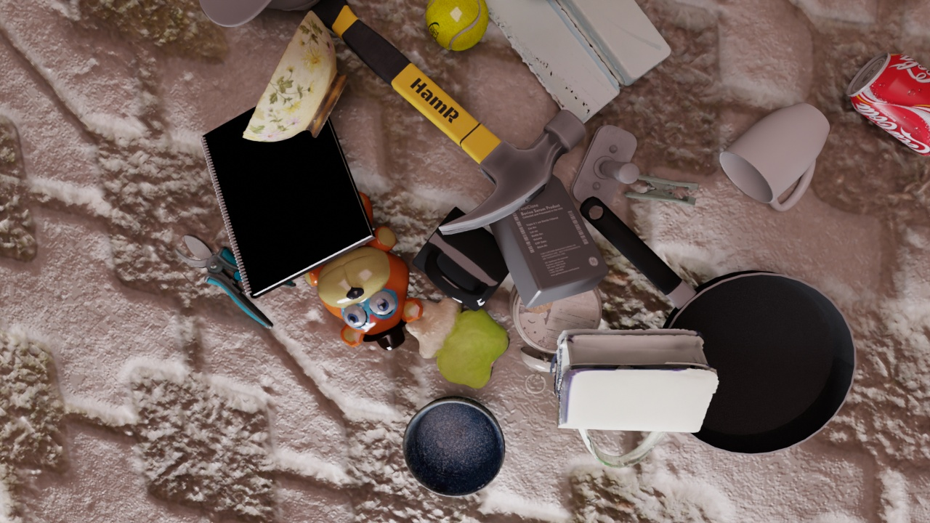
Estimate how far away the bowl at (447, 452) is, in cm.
76.3
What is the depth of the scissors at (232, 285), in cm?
78.0
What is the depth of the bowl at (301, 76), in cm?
67.2
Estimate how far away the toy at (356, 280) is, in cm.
73.4
